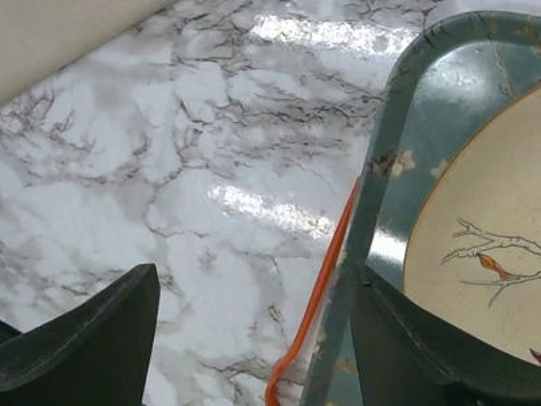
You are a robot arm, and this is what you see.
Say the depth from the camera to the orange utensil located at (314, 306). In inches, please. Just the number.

12.9

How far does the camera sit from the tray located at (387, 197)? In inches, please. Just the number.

11.6

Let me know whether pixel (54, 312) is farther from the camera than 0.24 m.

yes

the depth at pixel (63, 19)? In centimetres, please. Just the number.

40.2

